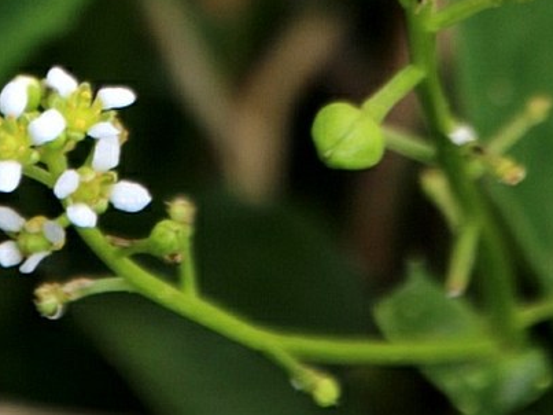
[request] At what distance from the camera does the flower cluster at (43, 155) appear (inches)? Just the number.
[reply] 4.1
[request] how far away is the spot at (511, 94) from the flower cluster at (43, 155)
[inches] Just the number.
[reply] 2.0
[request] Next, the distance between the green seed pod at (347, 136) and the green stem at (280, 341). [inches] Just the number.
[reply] 0.6
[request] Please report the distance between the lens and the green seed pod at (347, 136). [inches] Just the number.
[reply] 4.1
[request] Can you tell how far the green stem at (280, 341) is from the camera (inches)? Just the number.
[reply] 4.4
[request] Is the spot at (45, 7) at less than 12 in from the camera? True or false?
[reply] true
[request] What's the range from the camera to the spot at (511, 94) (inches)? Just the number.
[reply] 5.7
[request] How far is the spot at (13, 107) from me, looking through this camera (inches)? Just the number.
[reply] 4.0
